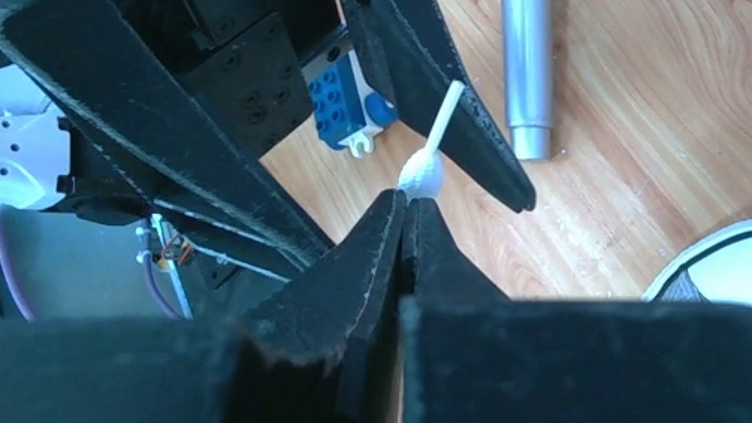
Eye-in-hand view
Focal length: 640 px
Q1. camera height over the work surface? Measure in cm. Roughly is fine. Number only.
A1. 38

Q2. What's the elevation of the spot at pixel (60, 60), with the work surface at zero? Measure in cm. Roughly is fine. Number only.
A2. 32

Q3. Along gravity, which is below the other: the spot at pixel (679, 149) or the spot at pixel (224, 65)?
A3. spot at pixel (679, 149)

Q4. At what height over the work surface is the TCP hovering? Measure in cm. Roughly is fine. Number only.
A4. 26

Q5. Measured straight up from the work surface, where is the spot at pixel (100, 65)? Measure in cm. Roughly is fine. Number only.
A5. 32

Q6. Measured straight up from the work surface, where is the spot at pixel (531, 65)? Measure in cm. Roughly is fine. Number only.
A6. 3

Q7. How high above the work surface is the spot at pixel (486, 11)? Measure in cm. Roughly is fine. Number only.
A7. 0

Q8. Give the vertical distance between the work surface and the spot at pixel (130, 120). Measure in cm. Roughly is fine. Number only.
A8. 31

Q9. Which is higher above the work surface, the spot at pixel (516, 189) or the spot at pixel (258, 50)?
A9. spot at pixel (258, 50)

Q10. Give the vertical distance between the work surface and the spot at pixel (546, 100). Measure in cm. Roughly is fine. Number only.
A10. 2

